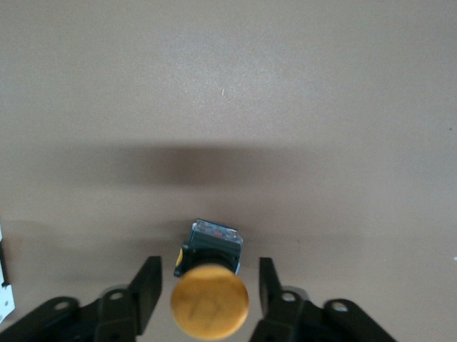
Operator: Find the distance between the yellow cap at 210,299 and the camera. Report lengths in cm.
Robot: around 13.2 cm
